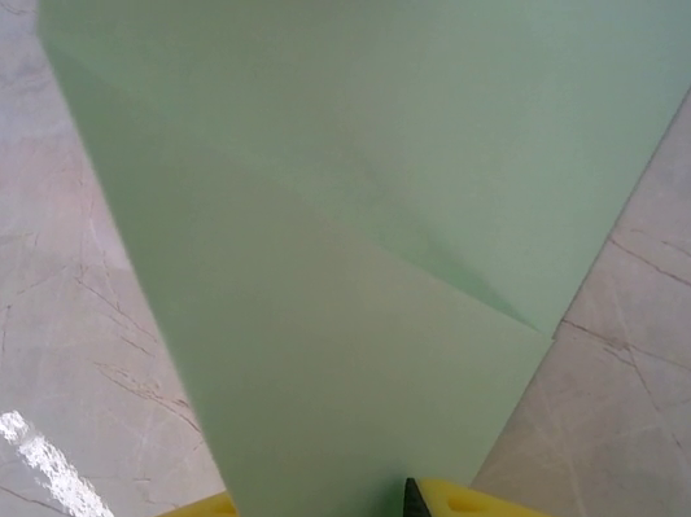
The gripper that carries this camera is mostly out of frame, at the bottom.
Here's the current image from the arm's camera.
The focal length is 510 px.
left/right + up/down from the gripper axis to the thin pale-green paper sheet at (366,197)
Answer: Right: 0.2 in, up: 1.8 in.
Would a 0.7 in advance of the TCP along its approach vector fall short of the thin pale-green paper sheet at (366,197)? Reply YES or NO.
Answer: YES.
